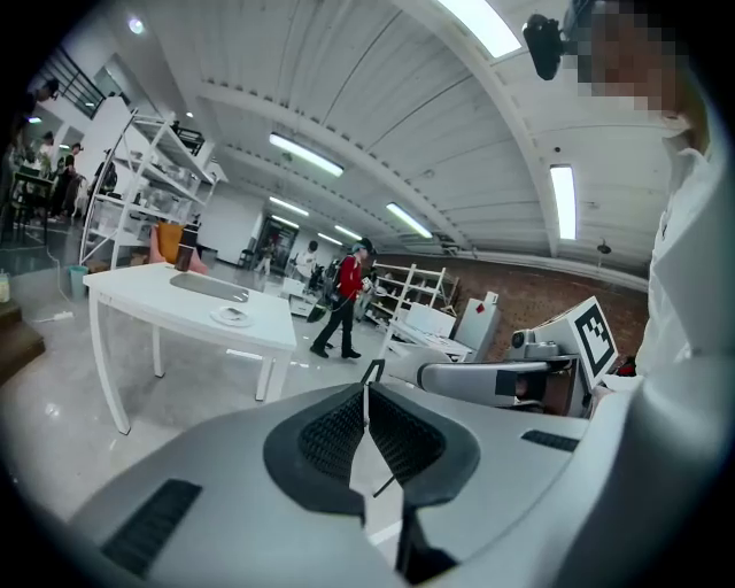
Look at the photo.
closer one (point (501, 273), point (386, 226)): point (501, 273)
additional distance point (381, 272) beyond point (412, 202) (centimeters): 281
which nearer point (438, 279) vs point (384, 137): point (384, 137)
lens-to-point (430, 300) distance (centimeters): 403
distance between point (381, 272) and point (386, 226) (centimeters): 154
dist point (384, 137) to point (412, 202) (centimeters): 127
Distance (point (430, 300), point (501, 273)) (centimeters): 169
